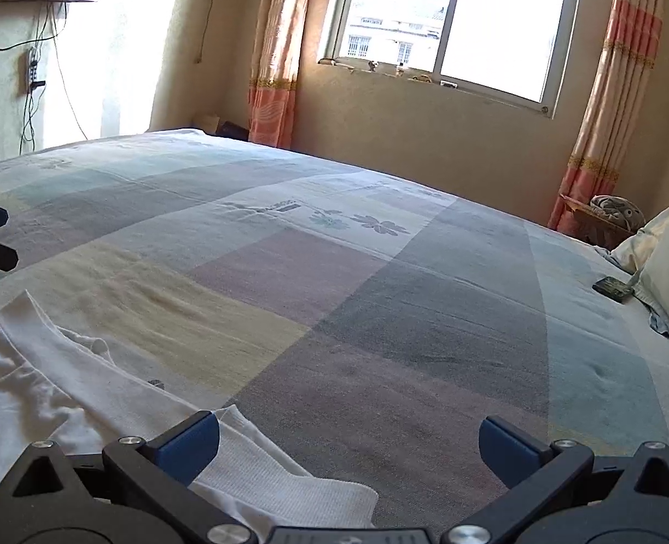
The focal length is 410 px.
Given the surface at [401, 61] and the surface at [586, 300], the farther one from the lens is the surface at [401, 61].
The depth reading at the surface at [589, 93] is six feet.
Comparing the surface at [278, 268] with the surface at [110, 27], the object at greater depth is the surface at [110, 27].
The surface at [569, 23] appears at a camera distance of five feet.
